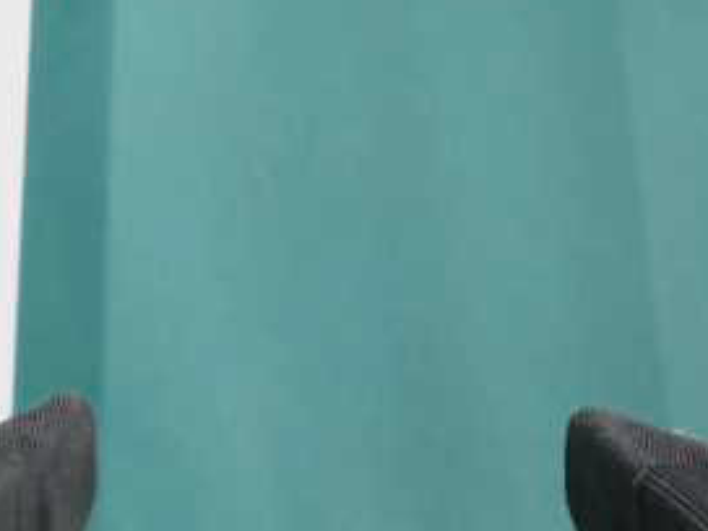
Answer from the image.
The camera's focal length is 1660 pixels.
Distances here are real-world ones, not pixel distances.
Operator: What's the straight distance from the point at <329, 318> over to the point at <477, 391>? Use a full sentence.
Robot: Going straight from the point at <329, 318> to the point at <477, 391> covers 35 millimeters.
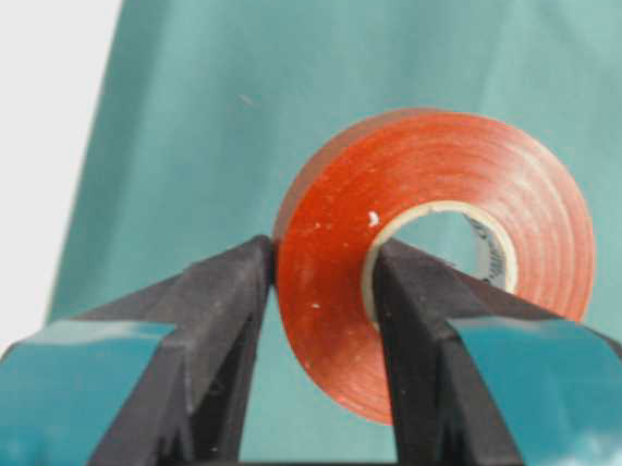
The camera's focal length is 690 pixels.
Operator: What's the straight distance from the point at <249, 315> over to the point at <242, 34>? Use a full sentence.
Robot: Going straight from the point at <249, 315> to the point at <242, 34> covers 141 millimeters.
